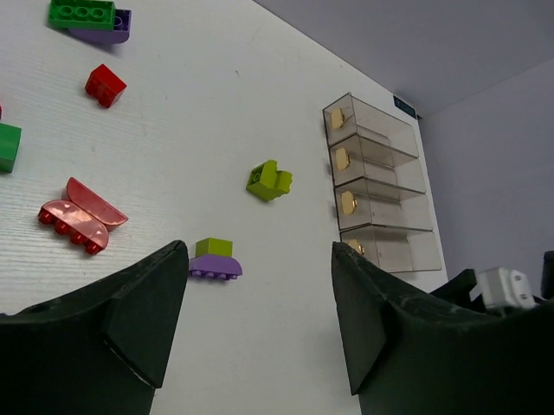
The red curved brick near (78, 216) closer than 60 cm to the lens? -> yep
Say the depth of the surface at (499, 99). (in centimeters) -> about 83.4 cm
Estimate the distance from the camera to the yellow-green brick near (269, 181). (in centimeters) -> about 46.5 cm
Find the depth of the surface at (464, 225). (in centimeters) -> about 84.9 cm
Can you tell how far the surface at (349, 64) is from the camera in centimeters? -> about 75.7 cm
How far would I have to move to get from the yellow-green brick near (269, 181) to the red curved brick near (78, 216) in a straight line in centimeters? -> about 23.9 cm
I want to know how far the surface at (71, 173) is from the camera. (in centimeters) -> about 34.0 cm
